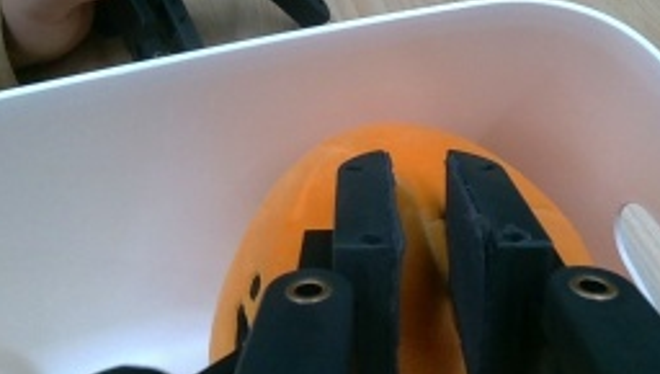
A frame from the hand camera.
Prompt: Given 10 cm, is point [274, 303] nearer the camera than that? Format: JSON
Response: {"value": true}

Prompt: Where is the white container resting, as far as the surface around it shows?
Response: On a wood-look surface

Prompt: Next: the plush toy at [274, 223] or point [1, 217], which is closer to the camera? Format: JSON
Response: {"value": "plush toy at [274, 223]"}

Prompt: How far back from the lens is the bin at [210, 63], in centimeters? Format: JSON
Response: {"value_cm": 13.9}

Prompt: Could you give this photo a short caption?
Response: Gripper reaching for an orange object in a white bin

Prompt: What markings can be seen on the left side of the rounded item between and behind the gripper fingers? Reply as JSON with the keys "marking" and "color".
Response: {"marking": "small spots or patches", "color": "black"}

